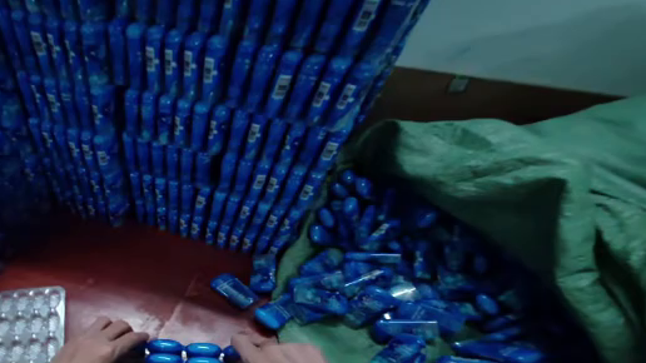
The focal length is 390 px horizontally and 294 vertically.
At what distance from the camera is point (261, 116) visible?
0.409 meters

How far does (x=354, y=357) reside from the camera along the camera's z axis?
46.7 centimetres

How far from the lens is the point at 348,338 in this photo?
1.607ft

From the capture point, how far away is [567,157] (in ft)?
1.638

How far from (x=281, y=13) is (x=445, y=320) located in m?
0.457

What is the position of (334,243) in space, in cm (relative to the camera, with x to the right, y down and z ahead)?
(1.7, 11.8, 59.5)

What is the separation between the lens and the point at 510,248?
0.537m

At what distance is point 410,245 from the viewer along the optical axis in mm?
606

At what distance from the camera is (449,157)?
1.819 feet

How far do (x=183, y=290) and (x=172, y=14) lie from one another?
397mm

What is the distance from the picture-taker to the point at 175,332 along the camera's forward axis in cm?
42.4

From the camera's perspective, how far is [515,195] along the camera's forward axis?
49.9 centimetres

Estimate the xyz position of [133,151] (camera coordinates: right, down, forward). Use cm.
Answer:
(-22.6, -5.4, 46.2)

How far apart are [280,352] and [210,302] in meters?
0.180

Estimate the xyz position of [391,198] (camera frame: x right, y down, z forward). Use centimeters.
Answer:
(8.5, 3.6, 61.2)
